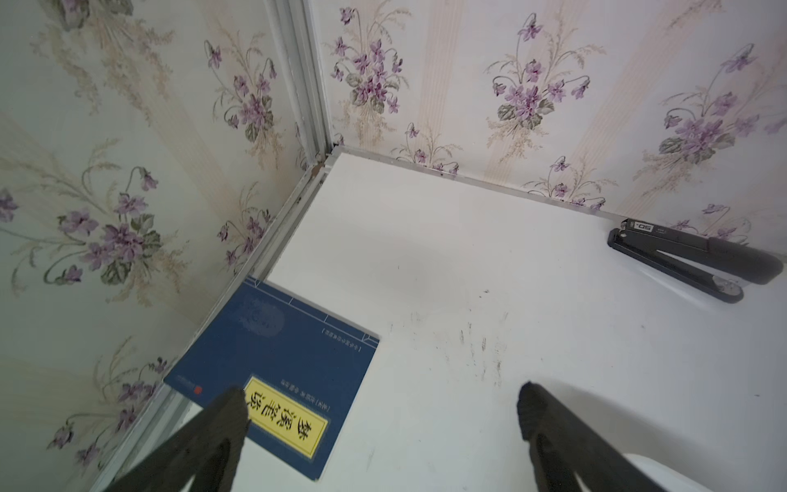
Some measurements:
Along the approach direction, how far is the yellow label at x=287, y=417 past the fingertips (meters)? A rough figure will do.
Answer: 0.10 m in the pointing direction.
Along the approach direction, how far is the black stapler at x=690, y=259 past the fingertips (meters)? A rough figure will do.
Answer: 0.23 m in the pointing direction.
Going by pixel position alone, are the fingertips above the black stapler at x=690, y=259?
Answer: No.
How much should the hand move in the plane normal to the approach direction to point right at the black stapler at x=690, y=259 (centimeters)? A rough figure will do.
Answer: Go 37 cm right and 8 cm down.
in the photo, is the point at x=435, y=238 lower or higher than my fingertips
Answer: The point at x=435, y=238 is higher in the photo.
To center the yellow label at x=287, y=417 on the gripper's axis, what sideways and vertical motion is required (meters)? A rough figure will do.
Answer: Move the gripper 0.10 m left and 0.17 m down.
